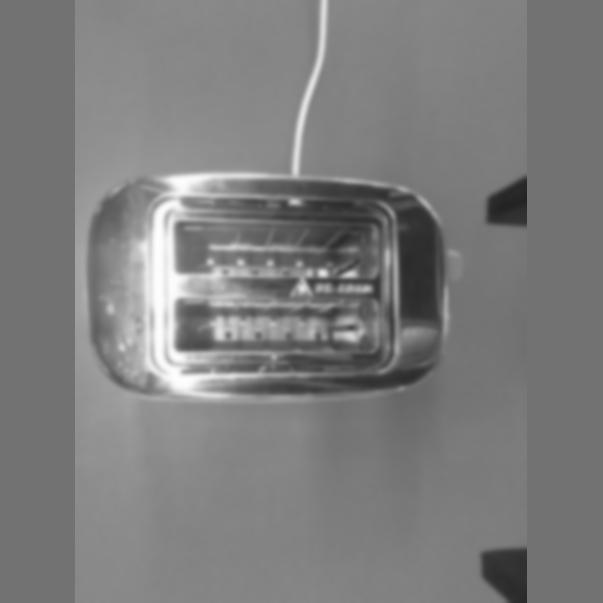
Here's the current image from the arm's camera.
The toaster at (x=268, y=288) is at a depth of 38.2 cm.
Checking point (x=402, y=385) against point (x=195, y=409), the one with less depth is point (x=402, y=385).
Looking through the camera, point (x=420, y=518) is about 56.4 cm away.
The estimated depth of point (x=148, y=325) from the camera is 36.6 cm.
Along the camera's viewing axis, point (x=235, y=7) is 58.0 cm out.
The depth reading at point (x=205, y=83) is 57.0 cm.
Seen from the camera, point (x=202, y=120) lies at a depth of 56.6 cm.
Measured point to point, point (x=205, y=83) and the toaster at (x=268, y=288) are 29.1 cm apart.
